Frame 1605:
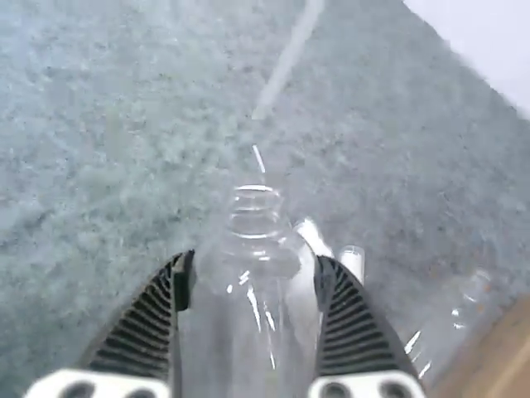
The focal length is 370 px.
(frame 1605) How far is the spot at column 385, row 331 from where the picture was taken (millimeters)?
92 mm
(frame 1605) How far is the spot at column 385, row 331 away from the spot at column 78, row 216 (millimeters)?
204 mm
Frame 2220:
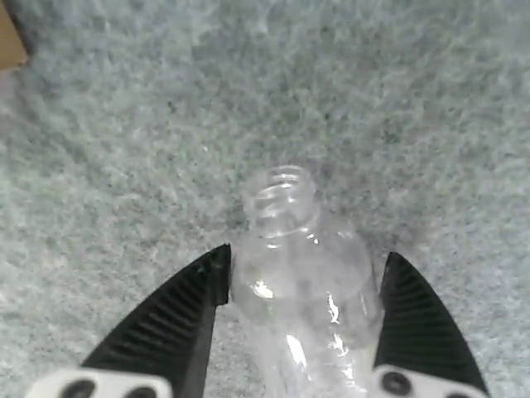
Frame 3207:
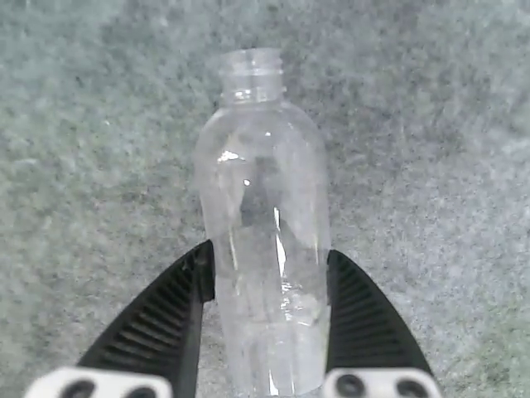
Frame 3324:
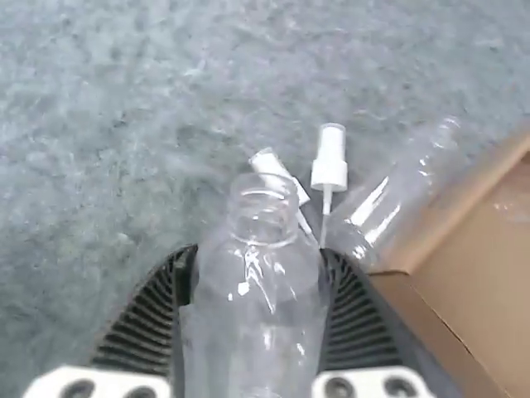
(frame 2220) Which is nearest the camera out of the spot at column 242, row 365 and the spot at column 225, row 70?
the spot at column 225, row 70
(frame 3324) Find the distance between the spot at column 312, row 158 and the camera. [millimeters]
245 mm
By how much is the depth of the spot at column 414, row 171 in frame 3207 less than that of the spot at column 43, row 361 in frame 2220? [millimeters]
30 mm
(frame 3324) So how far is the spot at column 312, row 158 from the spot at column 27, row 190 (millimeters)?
174 mm
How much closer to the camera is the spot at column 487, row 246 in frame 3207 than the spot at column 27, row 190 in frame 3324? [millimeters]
75 mm
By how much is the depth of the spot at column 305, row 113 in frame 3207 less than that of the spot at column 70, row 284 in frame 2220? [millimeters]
21 mm
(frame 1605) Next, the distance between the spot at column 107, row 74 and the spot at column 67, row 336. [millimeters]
191 mm
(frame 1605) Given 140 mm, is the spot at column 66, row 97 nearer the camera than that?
no
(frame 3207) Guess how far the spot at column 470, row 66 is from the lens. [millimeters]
124 mm
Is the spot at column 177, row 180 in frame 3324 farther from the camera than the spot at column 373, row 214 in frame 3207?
yes
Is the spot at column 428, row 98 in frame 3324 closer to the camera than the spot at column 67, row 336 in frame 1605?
no
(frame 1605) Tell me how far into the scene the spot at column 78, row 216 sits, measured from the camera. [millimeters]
231 mm
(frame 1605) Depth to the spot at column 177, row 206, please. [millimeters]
248 mm
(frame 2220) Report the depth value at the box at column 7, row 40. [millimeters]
96 mm
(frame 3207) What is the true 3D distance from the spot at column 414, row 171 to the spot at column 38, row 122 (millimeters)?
129 mm
